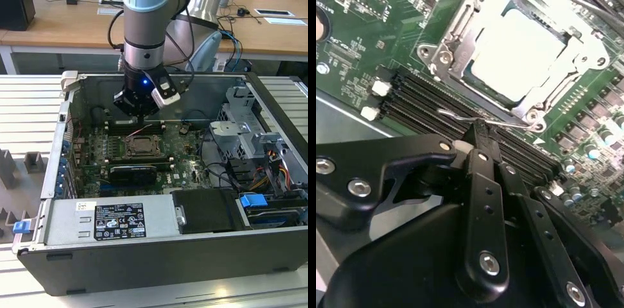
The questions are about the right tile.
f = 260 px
The point at x=320, y=108 sits 0.17 m from the camera.
Weighing the cpu cover at pixel x=452, y=48 against the point at x=407, y=259 for camera distance, the nearer is the point at x=407, y=259.
The estimated distance from the point at x=320, y=108 to the cpu cover at pixel x=452, y=48 is 0.10 m.
The z-distance from the camera to the point at x=561, y=153 is 0.20 m.
Of the pair the point at x=570, y=241 and the point at x=322, y=70, the one farther out is the point at x=322, y=70.
The point at x=561, y=86 has a depth from the camera of 0.16 m.
The point at x=434, y=189 has a depth from the camera of 0.11 m.
